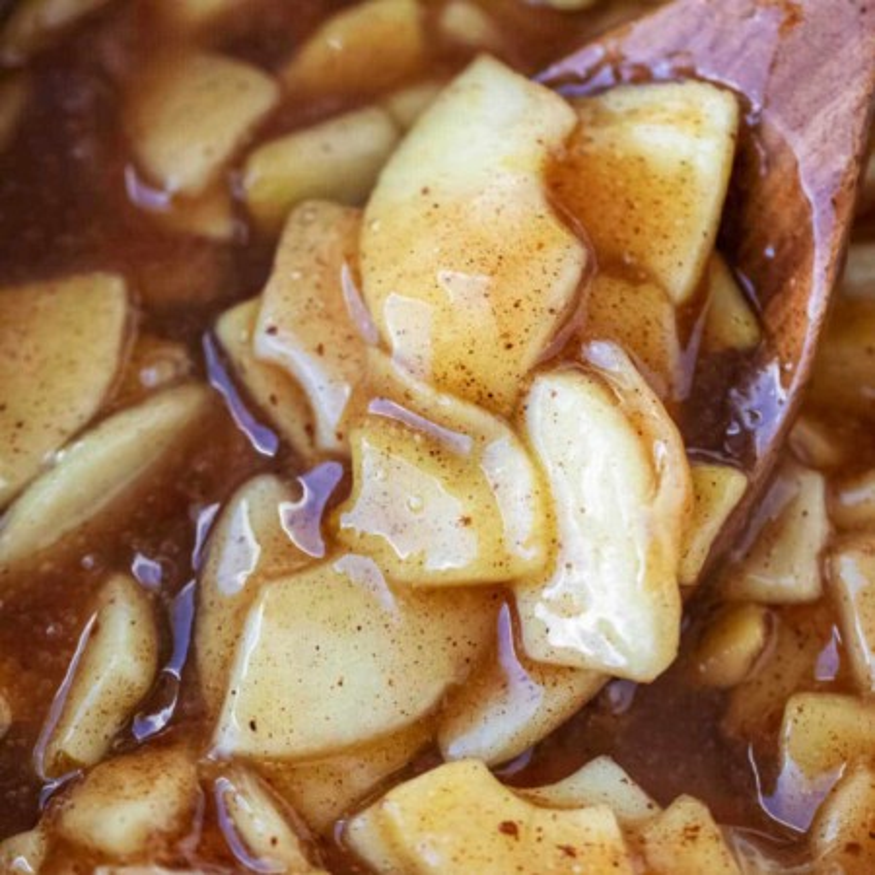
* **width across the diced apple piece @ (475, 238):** 0.025 m.
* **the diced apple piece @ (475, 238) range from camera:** 0.251 m.
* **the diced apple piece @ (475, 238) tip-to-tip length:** 0.038 m.
